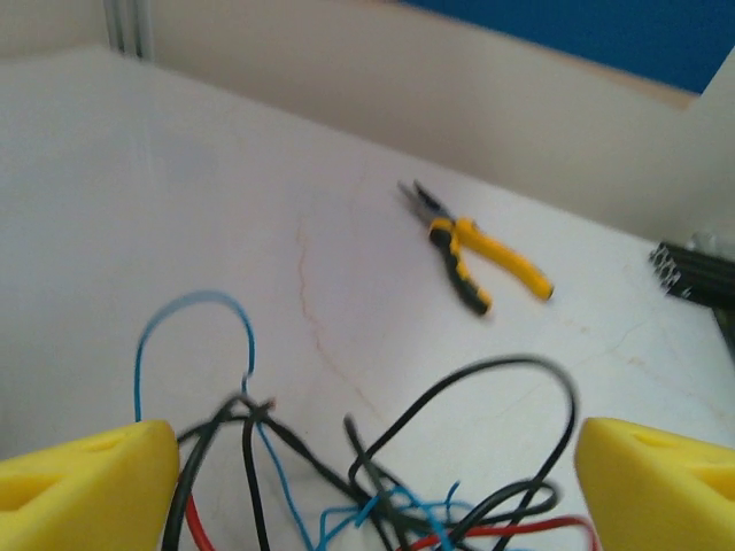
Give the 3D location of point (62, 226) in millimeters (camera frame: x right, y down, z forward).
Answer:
(-197, -31, 288)

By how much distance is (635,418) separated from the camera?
0.868ft

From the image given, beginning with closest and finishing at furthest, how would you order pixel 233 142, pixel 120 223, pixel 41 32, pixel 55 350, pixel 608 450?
1. pixel 608 450
2. pixel 55 350
3. pixel 120 223
4. pixel 233 142
5. pixel 41 32

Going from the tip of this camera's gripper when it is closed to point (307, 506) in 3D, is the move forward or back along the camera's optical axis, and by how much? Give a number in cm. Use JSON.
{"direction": "forward", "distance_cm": 9.6}

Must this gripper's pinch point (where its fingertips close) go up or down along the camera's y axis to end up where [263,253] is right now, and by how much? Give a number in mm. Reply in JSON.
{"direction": "up", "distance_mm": 50}

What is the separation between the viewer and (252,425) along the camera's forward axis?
0.658 ft

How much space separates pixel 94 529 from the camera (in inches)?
2.70

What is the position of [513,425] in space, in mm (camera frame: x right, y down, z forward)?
(79, 82, 244)

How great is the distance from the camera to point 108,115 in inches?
16.31

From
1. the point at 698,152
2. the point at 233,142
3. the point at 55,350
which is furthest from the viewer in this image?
the point at 698,152

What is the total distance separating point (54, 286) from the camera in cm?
25.1

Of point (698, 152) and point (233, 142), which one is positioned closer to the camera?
point (233, 142)

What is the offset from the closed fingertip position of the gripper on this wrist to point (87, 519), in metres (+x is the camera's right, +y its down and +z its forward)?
(-0.044, 0.002, -0.026)

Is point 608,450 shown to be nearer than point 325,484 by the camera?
Yes

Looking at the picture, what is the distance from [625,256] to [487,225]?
13.3cm

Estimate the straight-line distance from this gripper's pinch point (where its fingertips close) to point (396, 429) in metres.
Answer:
0.134

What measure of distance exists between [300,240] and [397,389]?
5.41 inches

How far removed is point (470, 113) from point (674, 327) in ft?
0.979

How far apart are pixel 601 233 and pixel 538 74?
0.176 metres

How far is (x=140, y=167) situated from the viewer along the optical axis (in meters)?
0.359

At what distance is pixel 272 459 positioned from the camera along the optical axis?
7.95 inches

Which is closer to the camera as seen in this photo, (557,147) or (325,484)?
(325,484)

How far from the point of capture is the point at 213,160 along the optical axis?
15.38 inches

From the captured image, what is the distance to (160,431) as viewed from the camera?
0.290ft

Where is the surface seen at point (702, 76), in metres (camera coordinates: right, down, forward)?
(0.312, -0.186, 0.418)

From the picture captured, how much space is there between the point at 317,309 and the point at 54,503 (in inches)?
8.62

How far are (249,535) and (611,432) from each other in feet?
0.494
